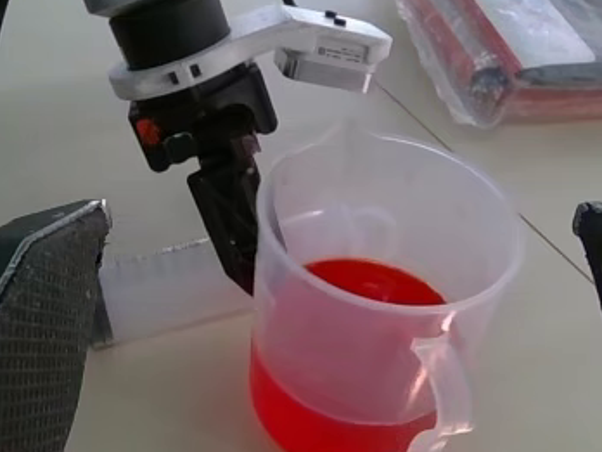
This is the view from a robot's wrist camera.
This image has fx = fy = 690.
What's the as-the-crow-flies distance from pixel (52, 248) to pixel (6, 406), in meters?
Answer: 0.019 m
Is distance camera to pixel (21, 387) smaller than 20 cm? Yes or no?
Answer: yes
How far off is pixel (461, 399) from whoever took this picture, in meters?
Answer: 0.204 m
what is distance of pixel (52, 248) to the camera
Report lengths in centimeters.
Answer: 7.9 cm
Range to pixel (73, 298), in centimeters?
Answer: 8.6 cm
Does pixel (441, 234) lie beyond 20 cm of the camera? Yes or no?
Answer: yes
